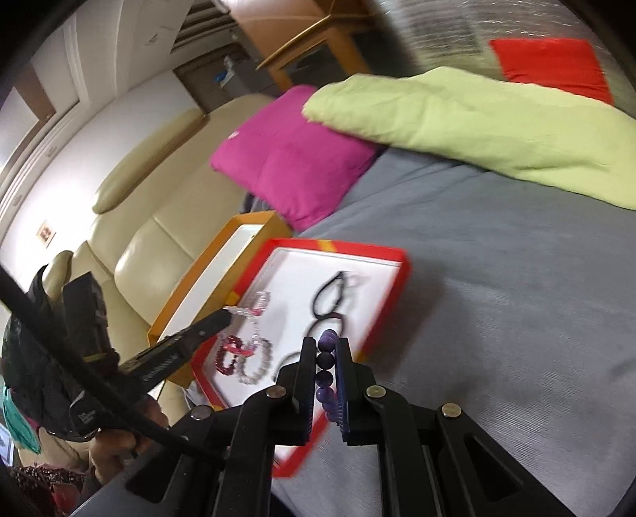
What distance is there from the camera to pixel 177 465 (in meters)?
0.041

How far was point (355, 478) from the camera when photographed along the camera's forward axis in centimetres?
15.8

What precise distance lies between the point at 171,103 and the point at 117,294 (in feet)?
12.618

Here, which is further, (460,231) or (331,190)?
(331,190)

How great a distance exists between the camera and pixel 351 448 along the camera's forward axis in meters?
0.178

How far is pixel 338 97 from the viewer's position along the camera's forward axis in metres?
0.354

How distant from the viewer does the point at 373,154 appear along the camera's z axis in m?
0.446

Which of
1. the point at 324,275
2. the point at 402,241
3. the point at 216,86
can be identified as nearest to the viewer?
the point at 402,241

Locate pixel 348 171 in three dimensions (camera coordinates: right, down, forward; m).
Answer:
(0.051, -0.213, 0.443)

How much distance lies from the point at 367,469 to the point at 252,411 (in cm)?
16.3

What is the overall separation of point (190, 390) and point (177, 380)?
57 millimetres

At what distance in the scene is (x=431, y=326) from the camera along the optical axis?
0.703 ft

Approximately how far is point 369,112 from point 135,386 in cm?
46.0

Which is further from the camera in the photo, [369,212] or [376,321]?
[369,212]

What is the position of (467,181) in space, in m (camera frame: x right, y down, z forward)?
(0.224, -0.152, 0.307)

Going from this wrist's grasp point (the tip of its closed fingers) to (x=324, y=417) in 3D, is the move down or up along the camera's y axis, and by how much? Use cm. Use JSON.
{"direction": "down", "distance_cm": 8.6}

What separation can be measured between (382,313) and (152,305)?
60.8cm

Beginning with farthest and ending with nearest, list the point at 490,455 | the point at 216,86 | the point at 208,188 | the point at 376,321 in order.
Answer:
the point at 216,86 > the point at 208,188 > the point at 376,321 > the point at 490,455

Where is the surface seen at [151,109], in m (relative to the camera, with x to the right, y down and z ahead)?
(-2.559, -2.556, 2.281)

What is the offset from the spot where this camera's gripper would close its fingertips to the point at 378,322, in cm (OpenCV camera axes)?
(5.1, 0.3, 9.2)

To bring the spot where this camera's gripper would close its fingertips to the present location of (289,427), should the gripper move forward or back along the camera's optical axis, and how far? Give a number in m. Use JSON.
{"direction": "back", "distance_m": 0.064}

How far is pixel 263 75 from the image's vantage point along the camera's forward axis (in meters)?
2.645

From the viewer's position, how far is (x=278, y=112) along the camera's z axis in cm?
48.7

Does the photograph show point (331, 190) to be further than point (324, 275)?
Yes

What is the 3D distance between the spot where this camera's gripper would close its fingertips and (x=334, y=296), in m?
0.169

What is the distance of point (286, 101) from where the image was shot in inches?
19.89

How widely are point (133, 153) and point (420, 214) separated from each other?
33.17 inches
